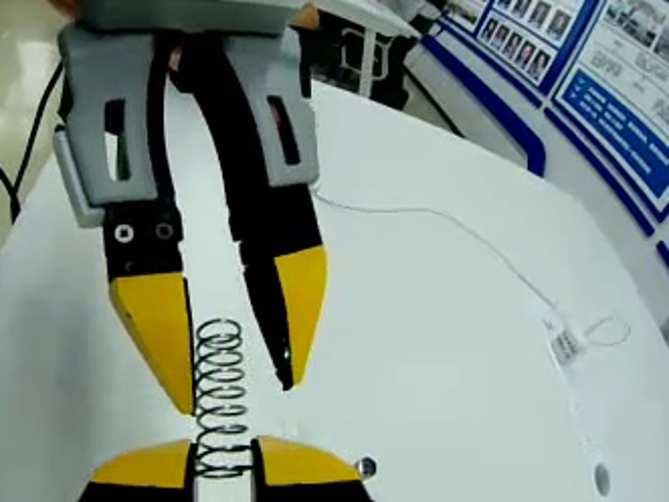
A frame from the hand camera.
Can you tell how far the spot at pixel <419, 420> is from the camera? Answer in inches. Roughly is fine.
12 in
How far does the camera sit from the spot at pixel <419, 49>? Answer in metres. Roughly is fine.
4.20 m
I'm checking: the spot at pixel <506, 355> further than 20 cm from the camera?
yes
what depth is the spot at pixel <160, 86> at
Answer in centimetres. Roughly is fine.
13 cm
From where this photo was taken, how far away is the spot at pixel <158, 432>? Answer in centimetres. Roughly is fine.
22 cm
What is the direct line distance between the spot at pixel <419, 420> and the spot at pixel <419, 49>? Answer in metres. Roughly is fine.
4.59 m
